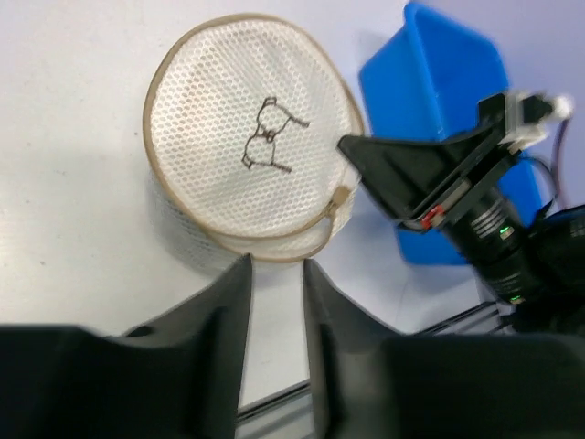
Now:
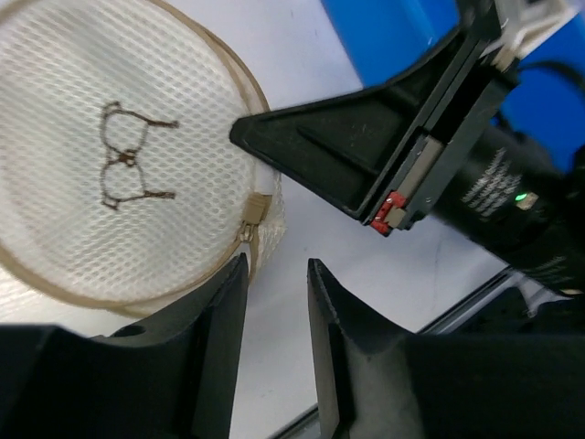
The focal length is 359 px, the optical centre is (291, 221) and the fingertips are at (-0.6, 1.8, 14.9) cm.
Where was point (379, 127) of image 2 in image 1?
[431, 166]
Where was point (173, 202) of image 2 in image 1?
[288, 175]
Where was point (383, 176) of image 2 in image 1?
[433, 194]
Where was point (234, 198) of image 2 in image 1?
[329, 184]
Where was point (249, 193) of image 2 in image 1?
[339, 184]
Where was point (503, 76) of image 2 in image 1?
[511, 157]
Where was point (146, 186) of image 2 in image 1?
[274, 158]
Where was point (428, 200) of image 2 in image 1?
[457, 216]
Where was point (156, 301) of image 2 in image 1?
[257, 240]
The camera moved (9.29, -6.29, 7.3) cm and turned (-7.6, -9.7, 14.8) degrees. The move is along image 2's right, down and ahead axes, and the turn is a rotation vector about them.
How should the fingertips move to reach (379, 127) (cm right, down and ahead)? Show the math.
Match in image 1: (431, 166)
Lens distortion: small
With the camera's turn undone = (431, 166) rotated by (7.6, 9.7, -14.8) degrees = (485, 62)
Shift in x = 485 − 379 = 106 px
Pixels from centre = 485 − 291 = 194 px
Depth = (focal length × move right − pixels from centre × move ahead) / shift = (359 × 9.29 − 194 × 7.3) / 106 = (3335.11 − 1416.2) / 106 = 1918.91 / 106 = 18.1 cm
Right of the camera = (x − centre x) × depth / focal length = (379 − 291) × 18.1 / 359 = 4.4 cm
Down from the camera = (y − centre y) × depth / focal length = (127 − 221) × 18.1 / 359 = -4.7 cm
Offset = (right, down, depth) − fingertips = (4.4, -4.7, 18.1) − (-0.6, 1.8, 14.9) = (5.0, -6.5, 3.2) cm
Would closing now pinch that exact spot? no
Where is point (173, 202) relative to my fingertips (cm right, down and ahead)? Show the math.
Match in image 1: (288, 175)
Lens distortion: small
With the camera's turn undone = (288, 175) rotated by (7.6, 9.7, -14.8) degrees = (331, 120)
Shift in x = 331 − 173 = 158 px
Pixels from centre = 331 − 291 = 40 px
Depth = (focal length × move right − pixels from centre × move ahead) / shift = (359 × 9.29 − 40 × 7.3) / 158 = (3335.11 − 292) / 158 = 3043.11 / 158 = 19.3 cm
Right of the camera = (x − centre x) × depth / focal length = (173 − 291) × 19.3 / 359 = -6.3 cm
Down from the camera = (y − centre y) × depth / focal length = (202 − 221) × 19.3 / 359 = -1.0 cm
Offset = (right, down, depth) − fingertips = (-6.3, -1.0, 19.3) − (-0.6, 1.8, 14.9) = (-5.7, -2.8, 4.4) cm
Would closing now pinch that exact spot? no
